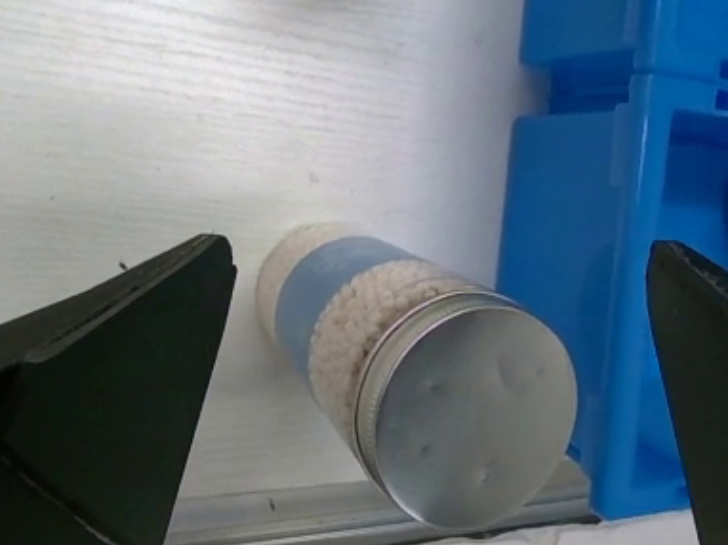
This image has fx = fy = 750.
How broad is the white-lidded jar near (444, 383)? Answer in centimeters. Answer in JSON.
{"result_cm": 5.1}
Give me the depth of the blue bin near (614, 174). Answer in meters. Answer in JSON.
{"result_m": 0.259}
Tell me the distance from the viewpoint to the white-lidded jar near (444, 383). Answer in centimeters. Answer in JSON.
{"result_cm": 17.8}
